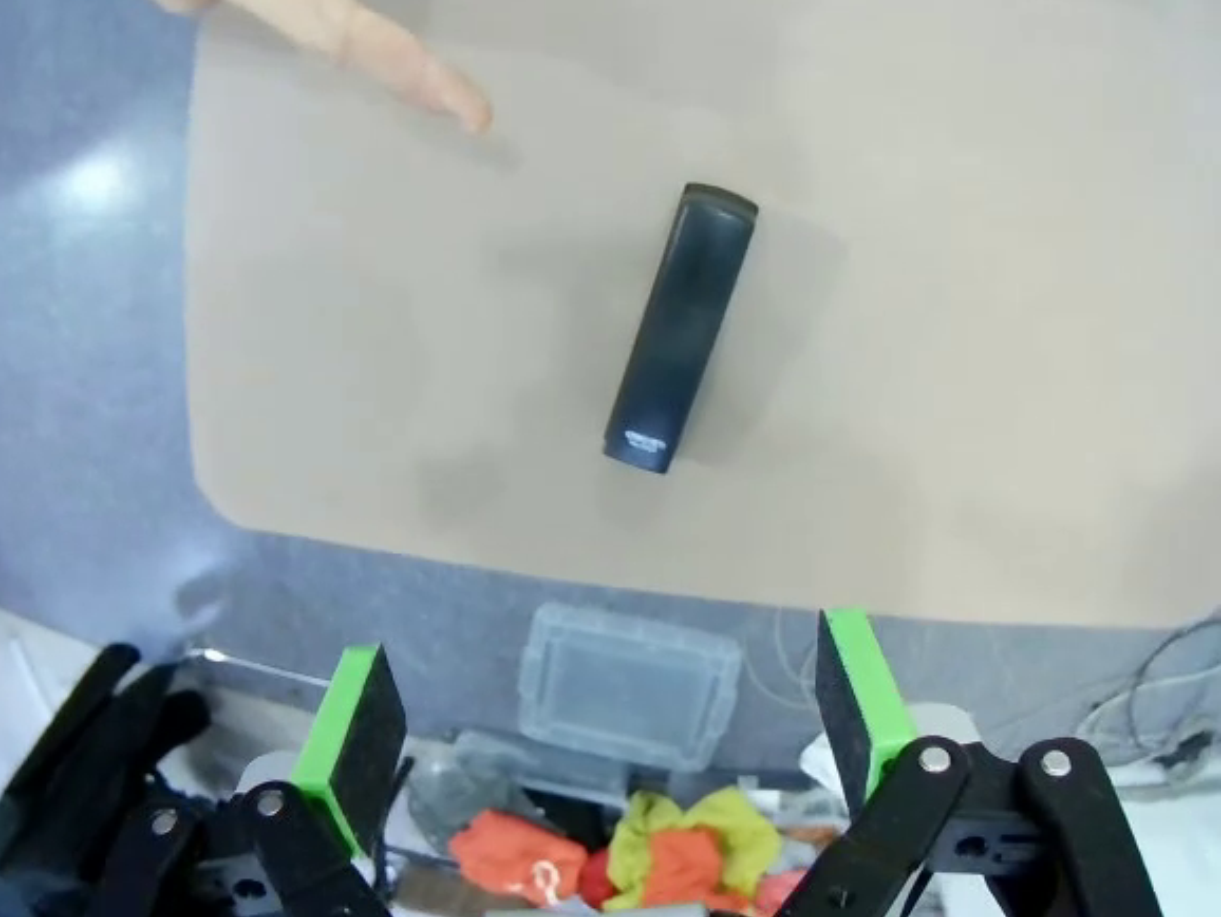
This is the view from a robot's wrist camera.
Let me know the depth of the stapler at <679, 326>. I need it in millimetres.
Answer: 287 mm from the camera.
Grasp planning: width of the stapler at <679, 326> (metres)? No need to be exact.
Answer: Around 0.03 m across.
